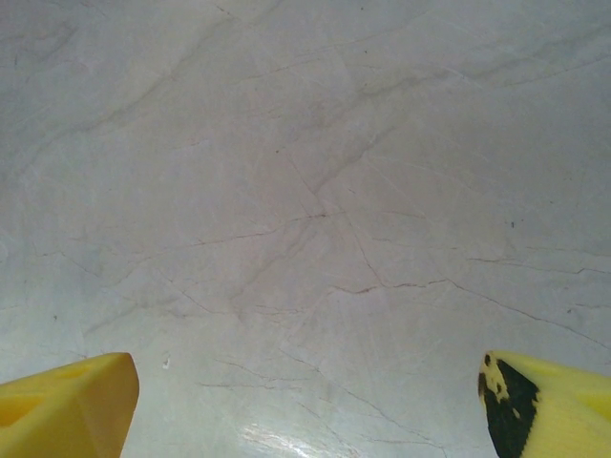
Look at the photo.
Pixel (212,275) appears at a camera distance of 26.9cm.
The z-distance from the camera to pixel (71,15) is 39.4cm.
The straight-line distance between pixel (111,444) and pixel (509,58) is 24.6cm.
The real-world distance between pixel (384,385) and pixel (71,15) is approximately 46.7cm.
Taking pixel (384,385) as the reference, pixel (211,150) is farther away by 7.7cm.
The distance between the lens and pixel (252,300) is 25.2cm.
